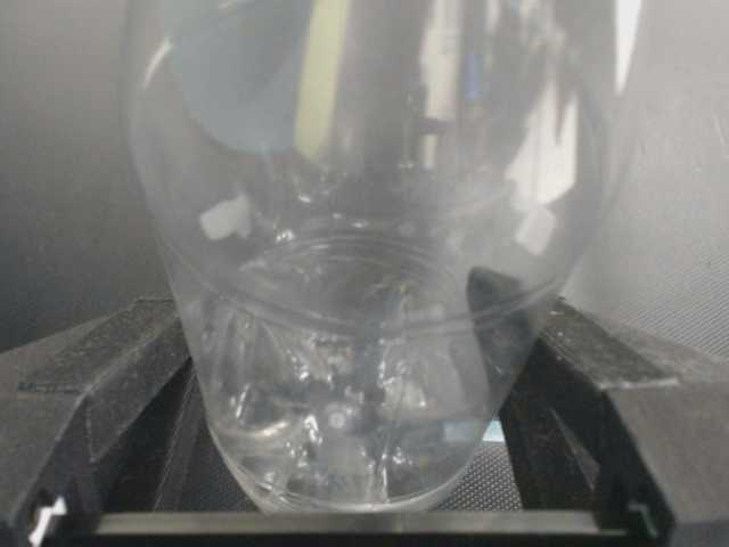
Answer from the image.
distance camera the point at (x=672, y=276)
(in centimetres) 19.4 centimetres, roughly.
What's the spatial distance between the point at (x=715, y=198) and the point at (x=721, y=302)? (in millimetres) Best guess: 33 millimetres.
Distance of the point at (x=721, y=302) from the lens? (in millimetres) Its depth is about 184 millimetres.
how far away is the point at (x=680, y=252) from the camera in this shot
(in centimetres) Roughly 19.7 centimetres from the viewpoint.
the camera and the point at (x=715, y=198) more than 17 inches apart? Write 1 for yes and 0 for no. 0
